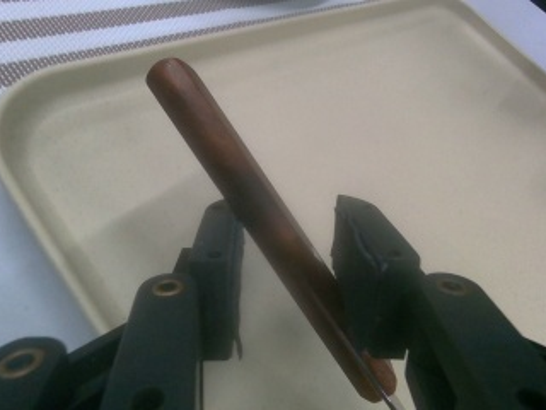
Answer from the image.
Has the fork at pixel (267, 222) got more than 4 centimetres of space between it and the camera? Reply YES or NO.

YES

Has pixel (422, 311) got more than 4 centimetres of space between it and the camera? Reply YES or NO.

YES

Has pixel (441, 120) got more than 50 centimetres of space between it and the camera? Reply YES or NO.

NO

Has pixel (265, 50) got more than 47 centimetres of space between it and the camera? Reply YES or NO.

NO

